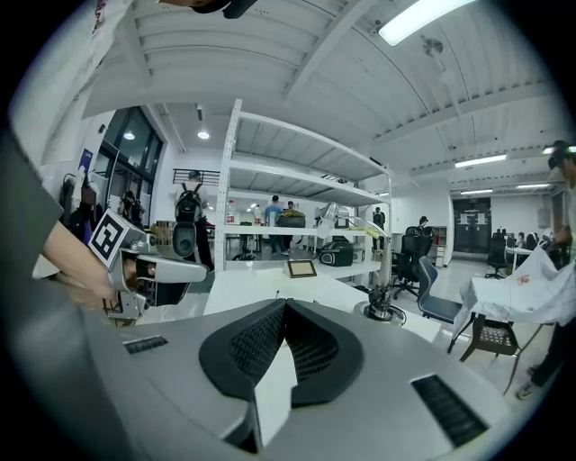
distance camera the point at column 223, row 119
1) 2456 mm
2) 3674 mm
2) 3674 mm

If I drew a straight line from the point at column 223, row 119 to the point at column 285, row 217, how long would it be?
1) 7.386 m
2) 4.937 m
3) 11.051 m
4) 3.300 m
2) 4.937 m

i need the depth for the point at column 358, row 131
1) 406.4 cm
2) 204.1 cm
2) 204.1 cm

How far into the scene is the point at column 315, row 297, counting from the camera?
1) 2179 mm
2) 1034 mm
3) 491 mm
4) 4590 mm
3) 491 mm

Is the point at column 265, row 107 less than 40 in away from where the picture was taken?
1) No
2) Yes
1) No

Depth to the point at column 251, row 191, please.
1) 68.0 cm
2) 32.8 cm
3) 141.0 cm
3) 141.0 cm

